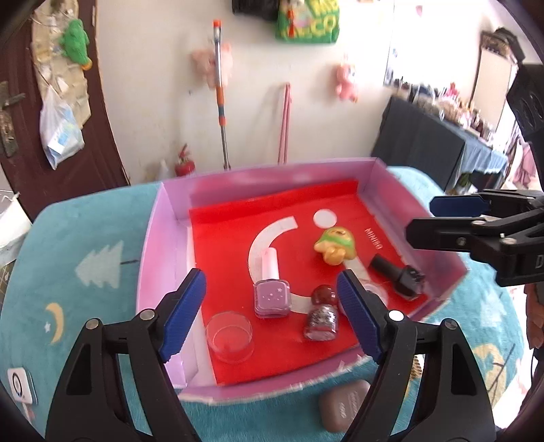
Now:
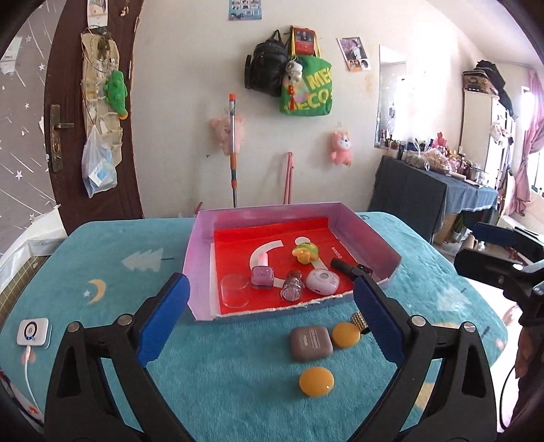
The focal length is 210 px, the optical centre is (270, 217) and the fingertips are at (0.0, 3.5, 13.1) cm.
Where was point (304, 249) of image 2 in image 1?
[335, 244]
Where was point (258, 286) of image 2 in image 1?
[268, 315]
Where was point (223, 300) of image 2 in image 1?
[215, 349]
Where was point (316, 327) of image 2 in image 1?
[356, 386]
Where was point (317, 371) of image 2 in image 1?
out of view
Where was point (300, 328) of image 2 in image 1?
[334, 389]
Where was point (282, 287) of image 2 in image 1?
[305, 318]
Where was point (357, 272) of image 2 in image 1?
[408, 282]
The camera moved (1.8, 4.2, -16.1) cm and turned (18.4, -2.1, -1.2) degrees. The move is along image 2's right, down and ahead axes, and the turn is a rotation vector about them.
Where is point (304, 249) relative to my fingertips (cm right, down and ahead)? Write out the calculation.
Same point in image 1: (335, 244)
Lens distortion: small
Corrected for the turn = (335, 244) rotated by (-18.4, 2.1, 1.2) degrees = (349, 321)
Parallax in y = 321 - 249 = 72 px
Pixels from centre = 321 - 217 = 104 px
Depth = (focal length * move down - pixels from centre * move ahead) / parallax = (210 * 4.2 - 104 * (-16.1)) / 72 = (882 - (-1674.4)) / 72 = 2556.4 / 72 = 35.5 cm
Right of the camera: about 5.9 cm
Down from the camera: about 5.5 cm
From the fingertips = (right, down, depth) - fingertips = (5.9, 5.5, 35.5) - (0.0, 3.5, 13.1) = (5.9, 2.0, 22.4) cm
Between the fingers? no
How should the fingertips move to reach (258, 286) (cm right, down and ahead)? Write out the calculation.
Same point in image 1: (268, 315)
Lens distortion: small
Corrected for the turn = (268, 315) rotated by (-18.4, 2.1, 1.2) degrees = (273, 416)
Parallax in y = 416 - 286 = 130 px
Pixels from centre = 416 - 217 = 199 px
Depth = (focal length * move down - pixels from centre * move ahead) / parallax = (210 * 4.2 - 199 * (-16.1)) / 130 = (882 - (-3203.9)) / 130 = 4085.9 / 130 = 31.4 cm
Right of the camera: about -1.7 cm
Down from the camera: about 10.8 cm
From the fingertips = (right, down, depth) - fingertips = (-1.7, 10.8, 31.4) - (0.0, 3.5, 13.1) = (-1.7, 7.3, 18.3) cm
Between the fingers? no
